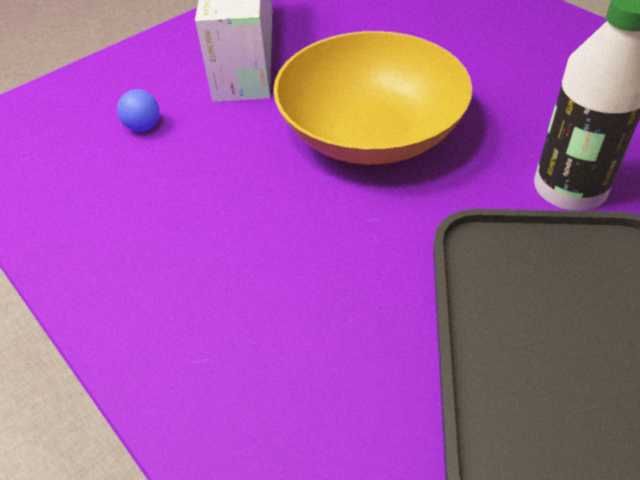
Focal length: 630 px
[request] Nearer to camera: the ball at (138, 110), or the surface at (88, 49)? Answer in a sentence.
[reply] Between the ball at (138, 110) and the surface at (88, 49), the one that comes first in depth is the ball at (138, 110).
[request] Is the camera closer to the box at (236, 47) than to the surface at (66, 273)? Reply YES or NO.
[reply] NO
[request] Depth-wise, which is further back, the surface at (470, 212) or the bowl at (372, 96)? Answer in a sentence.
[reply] Of the pair the surface at (470, 212) and the bowl at (372, 96), the one farther out is the bowl at (372, 96).
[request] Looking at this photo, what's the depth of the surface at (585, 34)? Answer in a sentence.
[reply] In this image, the depth of the surface at (585, 34) is roughly 69.8 cm.
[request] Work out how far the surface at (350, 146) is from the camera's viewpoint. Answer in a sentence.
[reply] The surface at (350, 146) lies at roughly 51.2 cm from the camera.
